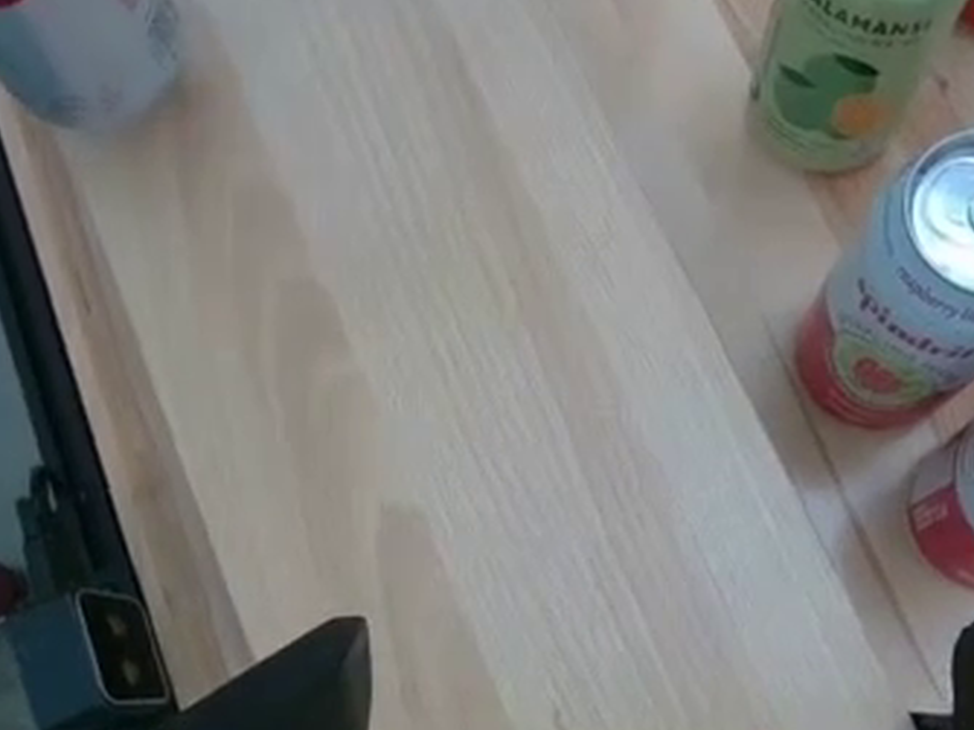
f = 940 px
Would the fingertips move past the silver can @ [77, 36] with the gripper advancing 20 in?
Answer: Yep
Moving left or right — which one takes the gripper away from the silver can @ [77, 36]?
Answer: Right
